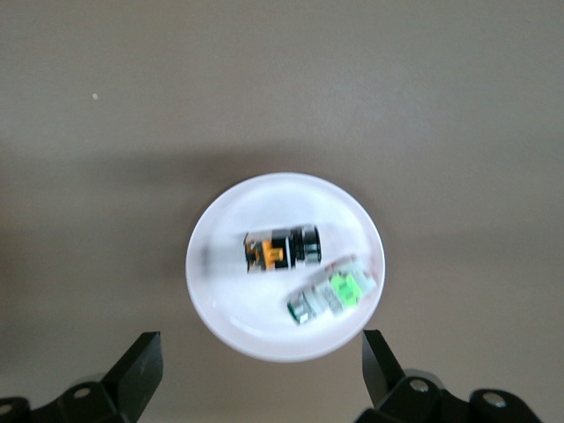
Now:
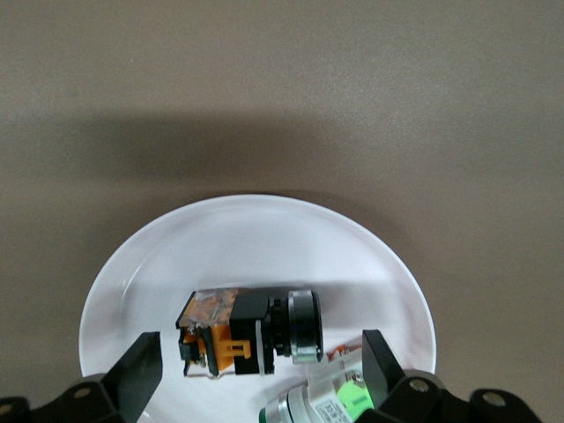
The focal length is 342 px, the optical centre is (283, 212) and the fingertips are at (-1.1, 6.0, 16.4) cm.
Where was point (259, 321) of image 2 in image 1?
[287, 237]
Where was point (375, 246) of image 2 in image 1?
[348, 201]
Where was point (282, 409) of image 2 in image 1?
[300, 300]
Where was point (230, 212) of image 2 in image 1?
[267, 185]
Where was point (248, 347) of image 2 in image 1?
[281, 253]
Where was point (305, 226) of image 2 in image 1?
[309, 191]
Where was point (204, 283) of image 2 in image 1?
[253, 227]
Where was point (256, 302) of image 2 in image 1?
[284, 230]
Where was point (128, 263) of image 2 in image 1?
[210, 218]
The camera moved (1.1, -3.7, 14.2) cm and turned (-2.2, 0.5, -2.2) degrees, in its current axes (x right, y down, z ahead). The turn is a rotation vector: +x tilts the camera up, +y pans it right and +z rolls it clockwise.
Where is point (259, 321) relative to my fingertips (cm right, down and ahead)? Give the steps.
Same point in image 1: (287, 237)
Lens distortion: small
Corrected for the turn = (287, 237) rotated by (2.2, -0.5, 2.2) degrees = (283, 224)
Parallax in y = 224 - 321 = -97 px
Pixels from centre = 224 - 212 = 12 px
Depth = (focal length · move down - pixels from centre · move ahead) / parallax = (342 · (-3.7) - 12 · 14.2) / (-97) = (-1265.4 - 170.4) / (-97) = -1435.8 / (-97) = 14.8 cm
Right of the camera = (x - centre x) · depth / focal length = (259 - 283) · 14.8 / 342 = -1.0 cm
Down from the camera = (y - centre y) · depth / focal length = (321 - 212) · 14.8 / 342 = 4.7 cm
Offset = (right, down, depth) - fingertips = (-1.0, 4.7, 14.8) - (-1.1, 6.0, 16.4) = (0.1, -1.3, -1.6) cm
Would the fingertips close on that exact spot? maybe
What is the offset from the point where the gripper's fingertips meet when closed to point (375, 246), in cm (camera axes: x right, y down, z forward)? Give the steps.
Same point in image 1: (348, 201)
Lens distortion: small
Corrected for the turn = (348, 201) rotated by (2.2, -0.5, 2.2) degrees = (346, 190)
Parallax in y = 190 - 246 = -56 px
Pixels from centre = 190 - 212 = -22 px
Depth = (focal length · move down - pixels from centre · move ahead) / parallax = (342 · (-3.7) - (-22) · 14.2) / (-56) = (-1265.4 - (-312.4)) / (-56) = -953 / (-56) = 17.0 cm
Right of the camera = (x - centre x) · depth / focal length = (375 - 283) · 17.0 / 342 = 4.6 cm
Down from the camera = (y - centre y) · depth / focal length = (246 - 212) · 17.0 / 342 = 1.7 cm
Offset = (right, down, depth) - fingertips = (4.6, 1.7, 17.0) - (-1.1, 6.0, 16.4) = (5.7, -4.3, 0.6) cm
Would the fingertips close on that exact spot? no
